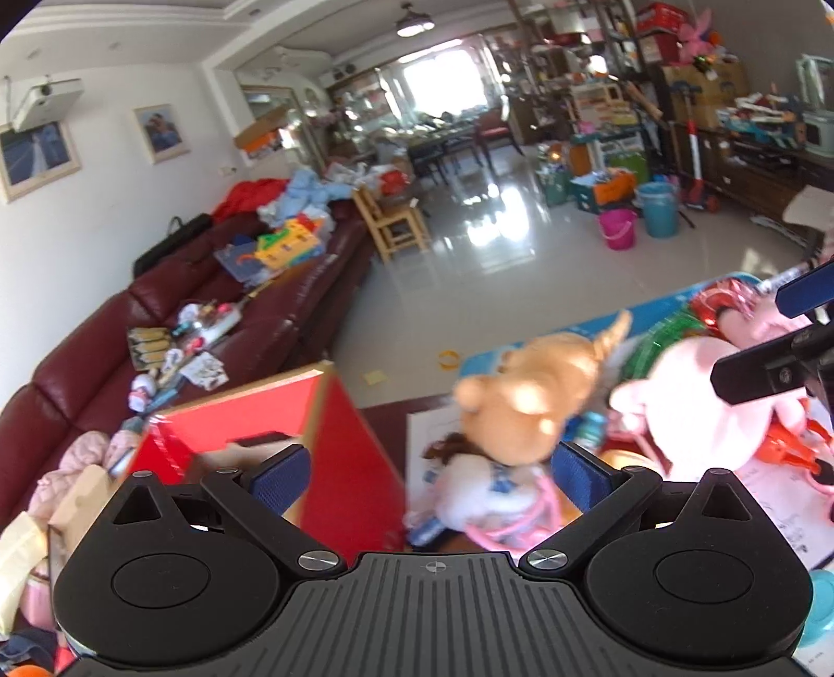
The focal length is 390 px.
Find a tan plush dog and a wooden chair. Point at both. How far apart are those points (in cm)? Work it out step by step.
Tan plush dog: at (537, 386), depth ≈ 35.4 cm
Wooden chair: at (391, 219), depth ≈ 261.6 cm
Offset across the image ≈ 105.7 cm
Depth offset = 261.6 − 35.4 = 226.2 cm
Distance = √(offset across the image² + depth offset²) = √(105.7² + 226.2²) = 249.7 cm
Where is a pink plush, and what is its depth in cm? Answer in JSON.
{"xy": [694, 406], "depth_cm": 27.9}
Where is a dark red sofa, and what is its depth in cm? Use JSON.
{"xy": [271, 337], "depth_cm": 140.3}
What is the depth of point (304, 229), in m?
1.914
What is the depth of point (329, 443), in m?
0.291
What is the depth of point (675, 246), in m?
1.585
